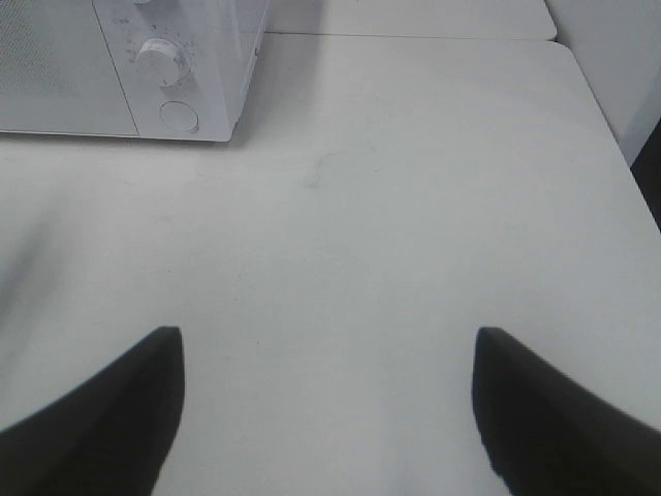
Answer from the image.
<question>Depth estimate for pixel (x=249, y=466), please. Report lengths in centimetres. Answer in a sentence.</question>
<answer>In this image, the depth of pixel (x=249, y=466) is roughly 33.0 cm.</answer>
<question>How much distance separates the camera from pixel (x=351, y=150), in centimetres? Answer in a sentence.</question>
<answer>Pixel (x=351, y=150) is at a depth of 53.8 cm.</answer>
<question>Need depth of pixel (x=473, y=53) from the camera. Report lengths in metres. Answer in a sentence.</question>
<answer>Pixel (x=473, y=53) sits 0.667 m from the camera.</answer>
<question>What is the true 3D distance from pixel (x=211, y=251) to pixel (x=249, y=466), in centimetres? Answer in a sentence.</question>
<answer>Taking depth into account, pixel (x=211, y=251) and pixel (x=249, y=466) are 18.3 cm apart.</answer>
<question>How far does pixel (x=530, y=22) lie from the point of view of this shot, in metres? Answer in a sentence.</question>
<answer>Relative to the camera, pixel (x=530, y=22) sits at a depth of 0.720 m.</answer>
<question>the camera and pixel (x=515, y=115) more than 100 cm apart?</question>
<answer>No.</answer>
